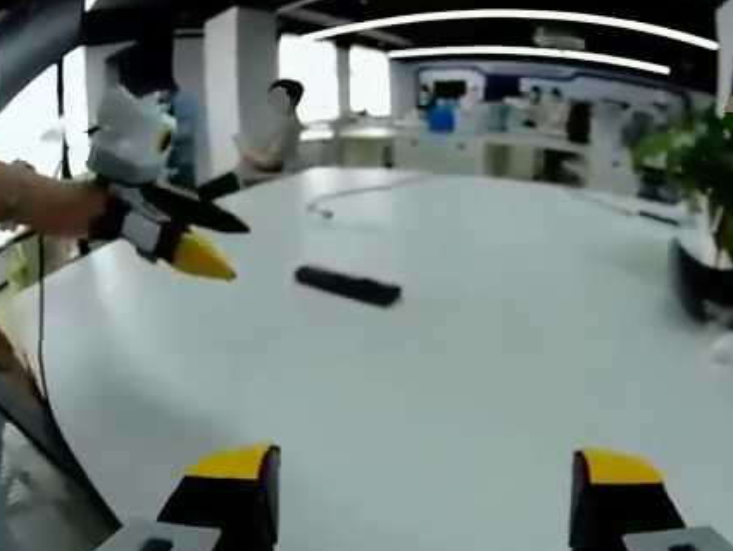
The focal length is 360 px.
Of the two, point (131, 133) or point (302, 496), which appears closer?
point (302, 496)

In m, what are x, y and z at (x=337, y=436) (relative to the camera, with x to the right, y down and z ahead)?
(-0.024, 0.116, 0.248)

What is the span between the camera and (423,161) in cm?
279.6

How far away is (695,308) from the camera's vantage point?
11.56 inches

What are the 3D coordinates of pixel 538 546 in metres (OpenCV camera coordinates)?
(0.090, 0.156, 0.147)

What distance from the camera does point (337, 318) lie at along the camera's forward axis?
1.291ft

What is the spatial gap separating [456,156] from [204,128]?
297.0cm

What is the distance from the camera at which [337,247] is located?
0.586 metres

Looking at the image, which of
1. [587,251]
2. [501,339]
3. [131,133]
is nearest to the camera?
[131,133]

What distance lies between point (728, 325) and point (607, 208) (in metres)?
0.553

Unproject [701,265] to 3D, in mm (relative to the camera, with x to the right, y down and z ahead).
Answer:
(422, -13, 320)

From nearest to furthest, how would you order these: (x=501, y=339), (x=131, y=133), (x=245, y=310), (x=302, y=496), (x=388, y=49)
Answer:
1. (x=302, y=496)
2. (x=131, y=133)
3. (x=501, y=339)
4. (x=245, y=310)
5. (x=388, y=49)

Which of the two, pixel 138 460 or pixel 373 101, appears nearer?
pixel 138 460

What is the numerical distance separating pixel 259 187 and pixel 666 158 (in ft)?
3.542

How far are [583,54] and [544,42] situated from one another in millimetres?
646

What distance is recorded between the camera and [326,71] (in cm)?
497.9

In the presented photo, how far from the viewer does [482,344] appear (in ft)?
1.083

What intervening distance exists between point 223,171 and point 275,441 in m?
4.152

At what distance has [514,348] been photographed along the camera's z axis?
31.9 cm

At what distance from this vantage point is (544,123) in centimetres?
355.7

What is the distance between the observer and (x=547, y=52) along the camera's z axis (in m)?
4.294

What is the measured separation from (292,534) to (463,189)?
35.54 inches

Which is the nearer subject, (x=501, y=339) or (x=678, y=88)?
(x=501, y=339)
